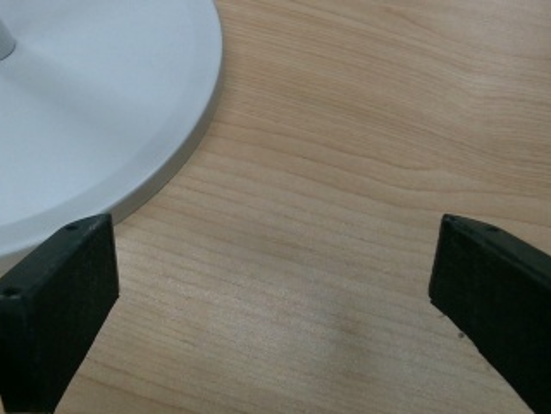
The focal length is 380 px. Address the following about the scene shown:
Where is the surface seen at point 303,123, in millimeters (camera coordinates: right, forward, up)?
(12, 164, 36)

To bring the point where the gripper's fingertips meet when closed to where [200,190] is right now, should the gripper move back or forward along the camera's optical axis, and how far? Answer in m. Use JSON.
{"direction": "forward", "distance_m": 0.032}

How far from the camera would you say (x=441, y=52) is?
191 mm

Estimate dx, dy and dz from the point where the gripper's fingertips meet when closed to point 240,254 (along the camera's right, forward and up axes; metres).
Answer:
(-0.011, 0.022, -0.011)

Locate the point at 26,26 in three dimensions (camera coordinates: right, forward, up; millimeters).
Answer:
(-118, 166, 86)

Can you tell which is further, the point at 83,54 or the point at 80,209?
the point at 83,54

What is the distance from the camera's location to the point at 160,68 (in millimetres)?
160

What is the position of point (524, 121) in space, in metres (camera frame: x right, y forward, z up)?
(0.108, 0.174, 0.037)

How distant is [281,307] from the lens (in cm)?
12.7

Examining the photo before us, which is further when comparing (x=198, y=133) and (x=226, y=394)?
(x=198, y=133)

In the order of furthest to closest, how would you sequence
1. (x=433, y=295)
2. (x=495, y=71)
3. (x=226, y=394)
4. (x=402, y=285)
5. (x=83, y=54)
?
(x=495, y=71) → (x=83, y=54) → (x=402, y=285) → (x=226, y=394) → (x=433, y=295)

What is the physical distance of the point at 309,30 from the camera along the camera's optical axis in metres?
0.192

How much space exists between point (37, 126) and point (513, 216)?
190 millimetres

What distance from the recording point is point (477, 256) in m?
0.078

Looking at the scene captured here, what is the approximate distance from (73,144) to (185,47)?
67 mm

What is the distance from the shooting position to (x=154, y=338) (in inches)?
4.68

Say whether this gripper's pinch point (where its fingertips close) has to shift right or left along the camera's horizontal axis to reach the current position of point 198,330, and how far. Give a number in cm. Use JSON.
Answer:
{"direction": "left", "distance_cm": 2.3}

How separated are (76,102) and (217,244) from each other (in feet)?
0.278

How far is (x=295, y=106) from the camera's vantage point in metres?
0.168

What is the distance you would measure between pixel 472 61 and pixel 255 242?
0.142 meters

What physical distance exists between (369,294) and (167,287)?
2.74 inches

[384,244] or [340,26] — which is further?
[340,26]

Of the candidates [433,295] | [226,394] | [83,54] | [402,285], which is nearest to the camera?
[433,295]

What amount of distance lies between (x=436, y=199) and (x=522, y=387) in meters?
0.090

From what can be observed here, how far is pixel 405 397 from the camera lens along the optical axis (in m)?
0.119

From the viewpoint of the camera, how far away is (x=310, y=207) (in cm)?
14.6

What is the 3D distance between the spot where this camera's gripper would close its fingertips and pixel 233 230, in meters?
0.030
